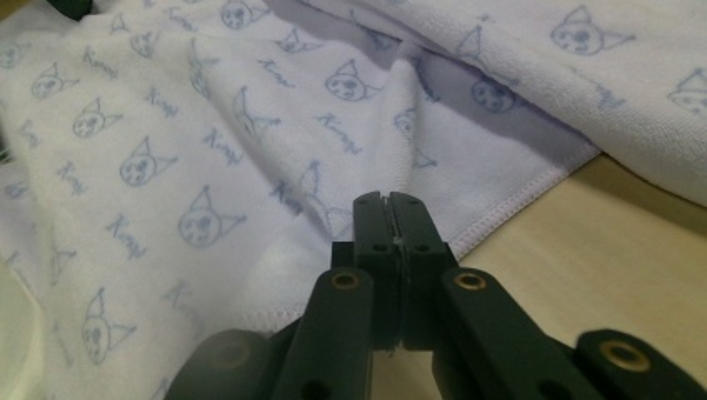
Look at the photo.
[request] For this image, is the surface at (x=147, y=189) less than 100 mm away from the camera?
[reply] no
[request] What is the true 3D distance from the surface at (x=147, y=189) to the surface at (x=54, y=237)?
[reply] They're about 51 mm apart.
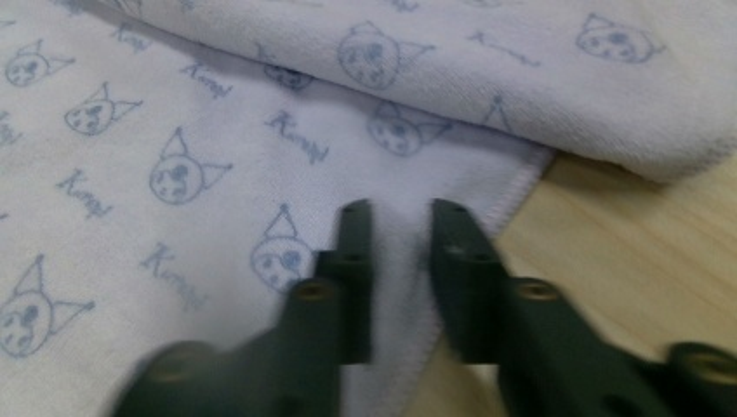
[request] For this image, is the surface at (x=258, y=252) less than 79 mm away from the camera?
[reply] no
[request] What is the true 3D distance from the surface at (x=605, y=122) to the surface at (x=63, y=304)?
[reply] They're about 183 mm apart.
